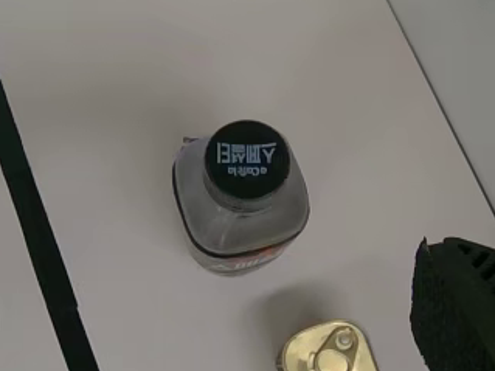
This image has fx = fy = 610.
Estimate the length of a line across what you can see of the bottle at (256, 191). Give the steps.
True size ≈ 6.6 cm
Edge pixels: (180, 214), (303, 178)
Size in pixels = √((303 − 180)² + (214 − 178)²) = 128 px
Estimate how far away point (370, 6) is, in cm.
48.2
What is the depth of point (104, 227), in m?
0.43
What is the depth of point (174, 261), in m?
0.42
